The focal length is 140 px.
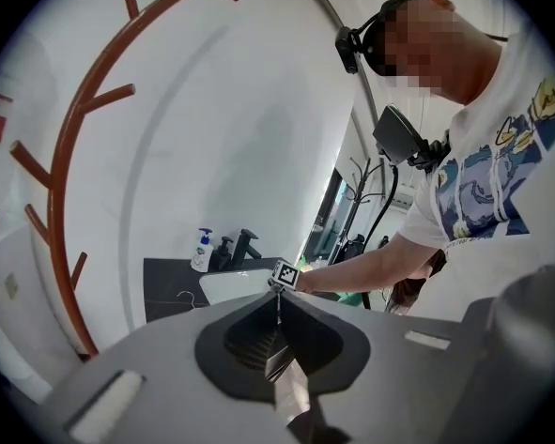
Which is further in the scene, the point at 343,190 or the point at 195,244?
the point at 343,190

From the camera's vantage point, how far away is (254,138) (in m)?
0.565

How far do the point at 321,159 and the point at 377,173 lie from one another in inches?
108.04

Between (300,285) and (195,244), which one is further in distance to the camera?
(195,244)

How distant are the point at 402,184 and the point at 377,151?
1.726 m

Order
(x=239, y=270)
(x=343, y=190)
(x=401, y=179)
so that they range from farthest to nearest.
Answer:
(x=401, y=179)
(x=343, y=190)
(x=239, y=270)

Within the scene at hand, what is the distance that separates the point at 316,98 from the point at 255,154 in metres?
0.597

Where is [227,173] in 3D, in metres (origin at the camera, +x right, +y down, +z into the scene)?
(-0.202, -0.199, 0.544)

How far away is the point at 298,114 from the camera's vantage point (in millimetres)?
674

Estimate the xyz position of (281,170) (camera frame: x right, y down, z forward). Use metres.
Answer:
(0.020, -0.276, 0.731)

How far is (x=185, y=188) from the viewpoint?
454mm

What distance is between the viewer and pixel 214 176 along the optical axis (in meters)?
0.514

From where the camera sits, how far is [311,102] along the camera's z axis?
0.704 m

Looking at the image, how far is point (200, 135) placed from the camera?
424mm

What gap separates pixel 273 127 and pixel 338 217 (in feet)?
6.551

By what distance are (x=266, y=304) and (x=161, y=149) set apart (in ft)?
1.775

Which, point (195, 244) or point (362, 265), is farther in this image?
point (195, 244)

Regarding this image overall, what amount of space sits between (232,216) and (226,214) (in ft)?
0.098

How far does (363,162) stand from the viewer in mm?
2270

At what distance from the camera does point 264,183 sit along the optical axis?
2.247 ft

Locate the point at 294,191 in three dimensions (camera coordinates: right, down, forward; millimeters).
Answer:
(104, -191, 858)

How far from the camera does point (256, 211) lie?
713 mm

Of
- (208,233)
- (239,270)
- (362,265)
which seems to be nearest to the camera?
(362,265)
